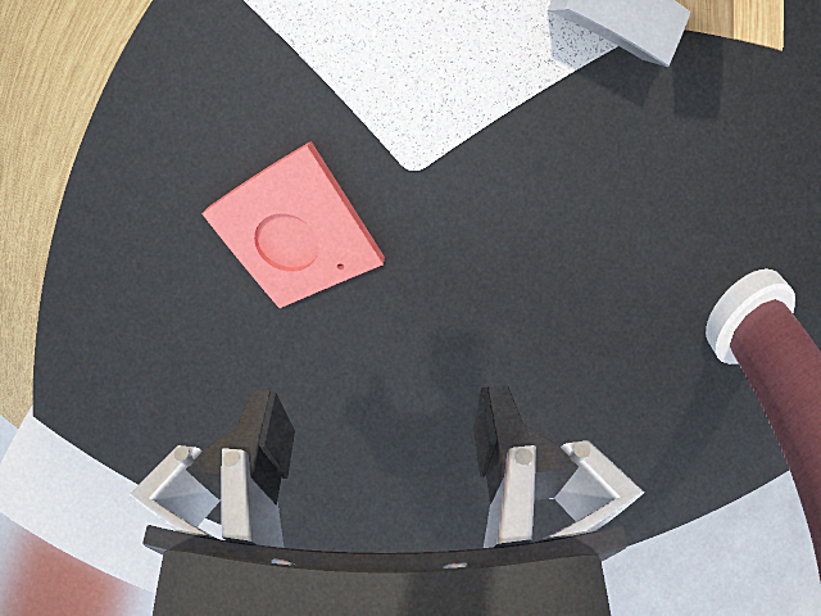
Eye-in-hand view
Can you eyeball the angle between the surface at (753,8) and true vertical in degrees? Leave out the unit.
90
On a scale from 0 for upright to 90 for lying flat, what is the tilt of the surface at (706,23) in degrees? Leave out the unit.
0
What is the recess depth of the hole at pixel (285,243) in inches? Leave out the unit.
0.2
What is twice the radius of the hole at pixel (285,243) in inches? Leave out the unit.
1.6
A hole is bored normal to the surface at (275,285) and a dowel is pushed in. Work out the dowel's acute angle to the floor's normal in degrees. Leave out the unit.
0
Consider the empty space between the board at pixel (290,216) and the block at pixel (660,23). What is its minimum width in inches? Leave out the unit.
5.3
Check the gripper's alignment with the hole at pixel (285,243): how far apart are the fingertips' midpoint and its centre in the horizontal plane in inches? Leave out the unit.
2.7
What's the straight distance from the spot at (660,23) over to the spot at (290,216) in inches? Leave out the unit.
8.4
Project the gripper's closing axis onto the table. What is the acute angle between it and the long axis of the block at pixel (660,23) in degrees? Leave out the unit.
17
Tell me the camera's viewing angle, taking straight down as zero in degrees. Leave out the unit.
41
